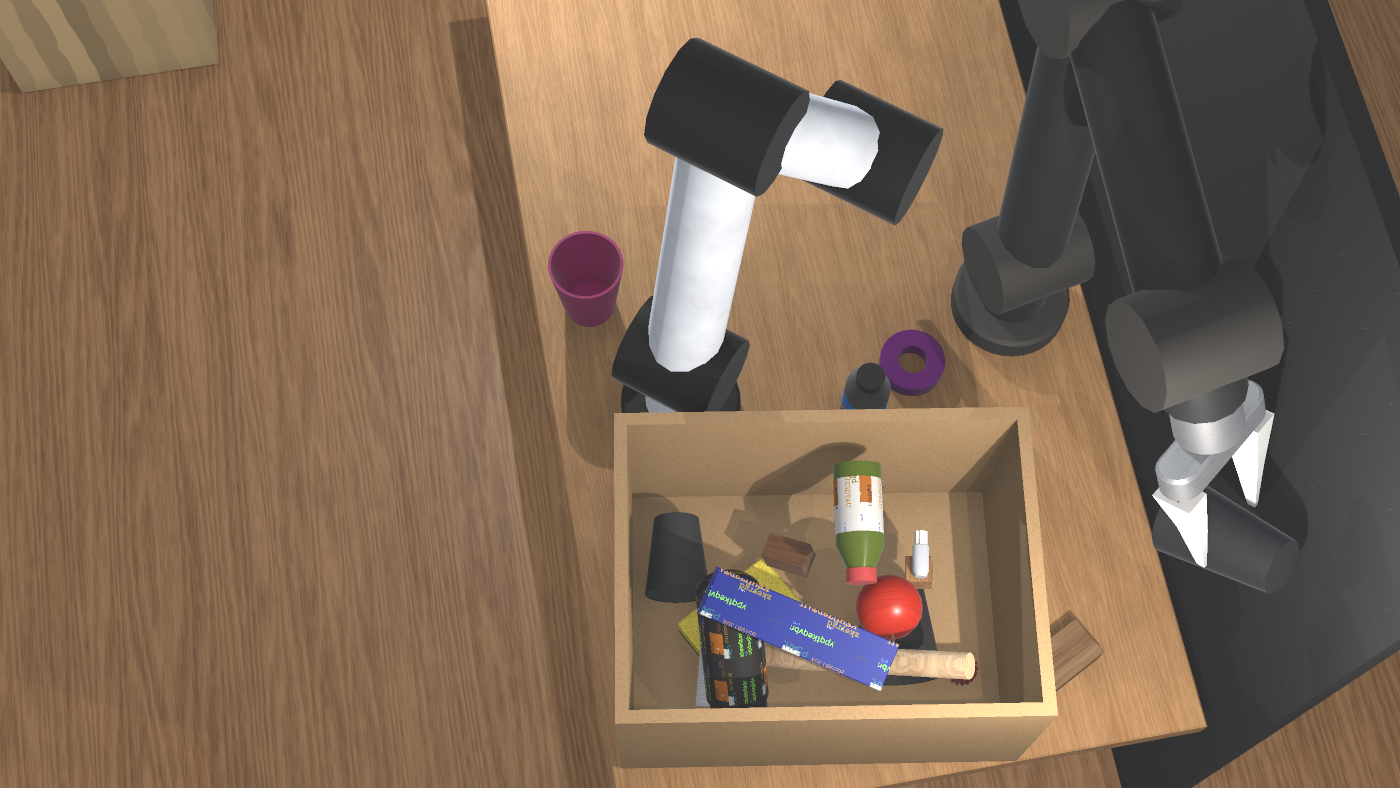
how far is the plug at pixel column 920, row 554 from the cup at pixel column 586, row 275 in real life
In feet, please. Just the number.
1.7
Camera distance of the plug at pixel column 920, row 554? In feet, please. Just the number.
5.9
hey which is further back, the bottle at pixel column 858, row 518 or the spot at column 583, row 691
spot at column 583, row 691
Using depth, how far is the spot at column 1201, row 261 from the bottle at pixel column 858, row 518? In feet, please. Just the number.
1.5
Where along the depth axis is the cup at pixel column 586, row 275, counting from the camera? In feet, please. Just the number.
6.7
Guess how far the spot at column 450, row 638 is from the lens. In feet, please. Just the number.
8.4
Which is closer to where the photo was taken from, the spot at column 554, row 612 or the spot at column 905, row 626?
spot at column 905, row 626
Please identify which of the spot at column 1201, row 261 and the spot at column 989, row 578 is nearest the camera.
spot at column 1201, row 261
